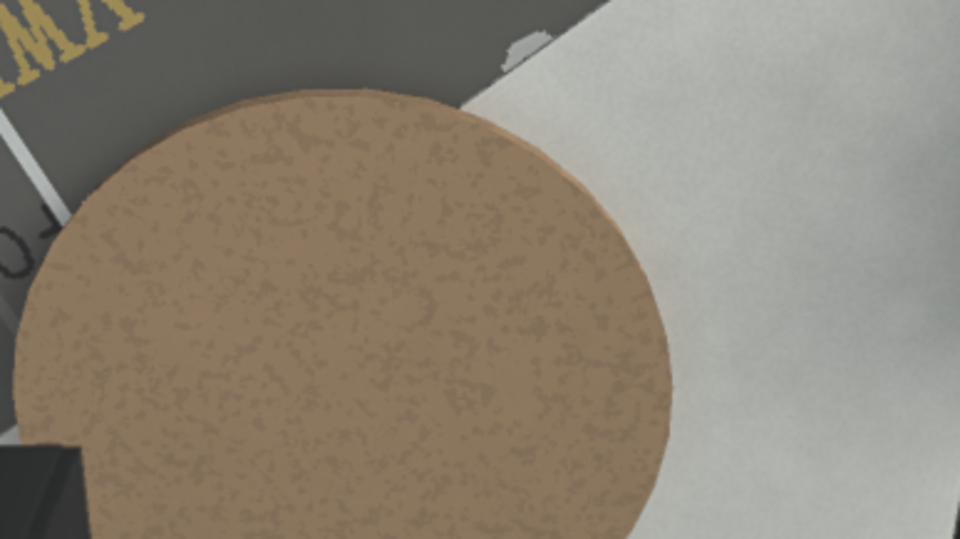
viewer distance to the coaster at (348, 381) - 20.6 cm
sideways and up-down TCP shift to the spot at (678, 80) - 3.0 cm right; 0.9 cm up
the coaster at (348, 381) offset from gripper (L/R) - 1.6 cm left
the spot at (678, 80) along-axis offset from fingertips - 9.6 cm
